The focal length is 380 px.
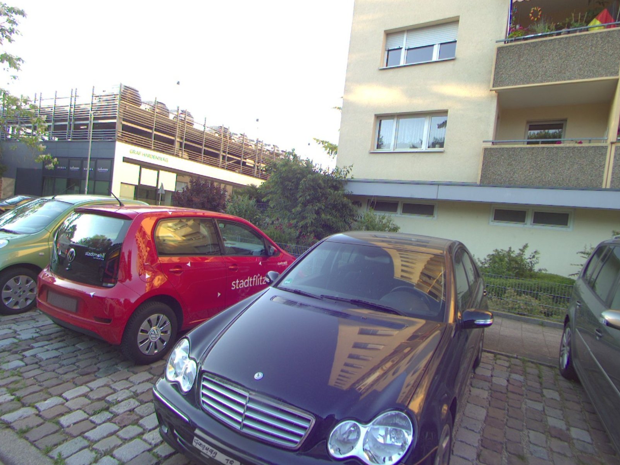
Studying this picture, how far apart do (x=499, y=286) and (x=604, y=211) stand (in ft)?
13.7

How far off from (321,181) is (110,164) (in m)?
21.4

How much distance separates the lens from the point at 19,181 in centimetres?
3290

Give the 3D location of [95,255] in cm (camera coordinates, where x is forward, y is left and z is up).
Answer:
(347, 200, -21)

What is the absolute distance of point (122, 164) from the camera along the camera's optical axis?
27.6 meters

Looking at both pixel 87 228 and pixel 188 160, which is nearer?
pixel 87 228

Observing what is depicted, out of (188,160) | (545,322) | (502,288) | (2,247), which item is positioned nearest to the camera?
(2,247)

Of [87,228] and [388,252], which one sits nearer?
[388,252]

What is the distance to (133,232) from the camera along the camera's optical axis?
3.53 meters

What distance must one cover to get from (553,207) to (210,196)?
1053 centimetres

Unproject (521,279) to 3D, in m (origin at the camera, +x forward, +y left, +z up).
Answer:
(9.19, -4.95, -1.08)

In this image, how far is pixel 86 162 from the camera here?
2850 centimetres

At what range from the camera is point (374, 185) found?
12547 mm

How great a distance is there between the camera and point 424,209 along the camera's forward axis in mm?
12523

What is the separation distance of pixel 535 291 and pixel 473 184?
3.69 meters

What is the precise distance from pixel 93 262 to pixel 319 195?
958 cm

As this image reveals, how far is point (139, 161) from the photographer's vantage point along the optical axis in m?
28.8

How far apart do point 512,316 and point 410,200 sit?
6.16m

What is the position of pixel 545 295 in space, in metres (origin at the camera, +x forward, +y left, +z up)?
(8.45, -5.07, -1.30)

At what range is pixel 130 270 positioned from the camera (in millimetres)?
3448

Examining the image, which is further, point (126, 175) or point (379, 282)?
point (126, 175)

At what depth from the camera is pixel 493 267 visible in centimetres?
917

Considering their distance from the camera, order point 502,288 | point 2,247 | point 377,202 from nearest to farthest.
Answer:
point 2,247 < point 502,288 < point 377,202
